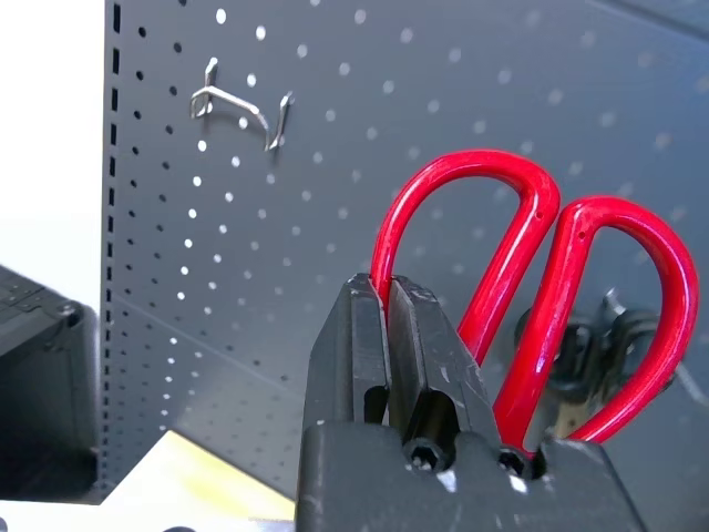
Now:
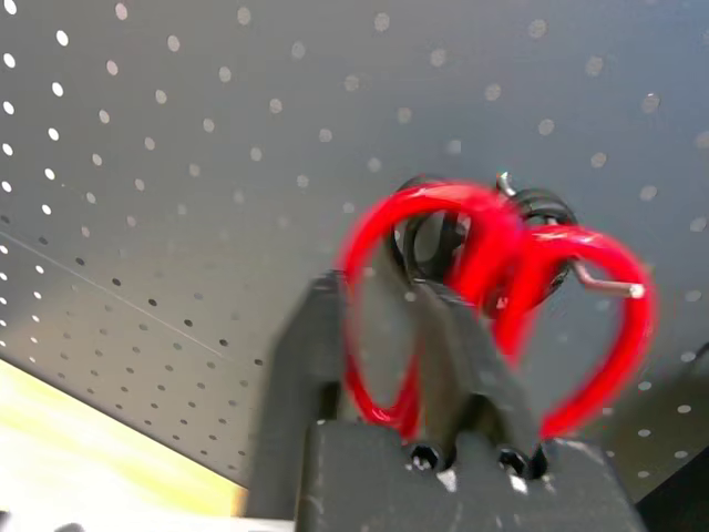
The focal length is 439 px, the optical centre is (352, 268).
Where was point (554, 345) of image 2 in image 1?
[692, 428]
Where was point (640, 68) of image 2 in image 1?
out of view
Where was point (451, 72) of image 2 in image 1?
hidden
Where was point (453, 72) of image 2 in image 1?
hidden
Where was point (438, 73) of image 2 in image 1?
hidden
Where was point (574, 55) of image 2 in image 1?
[687, 204]
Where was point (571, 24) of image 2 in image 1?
[682, 183]
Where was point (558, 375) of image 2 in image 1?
[700, 456]
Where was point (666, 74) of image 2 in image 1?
out of view
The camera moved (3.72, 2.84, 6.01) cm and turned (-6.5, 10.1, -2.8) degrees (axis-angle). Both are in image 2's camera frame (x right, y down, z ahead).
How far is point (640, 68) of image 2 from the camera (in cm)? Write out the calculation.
Same point in image 1: out of view, so can't triangulate
Depth ≈ 14.6 cm
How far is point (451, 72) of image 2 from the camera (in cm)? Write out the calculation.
Same point in image 1: hidden, so can't triangulate
Depth ≈ 16.0 cm
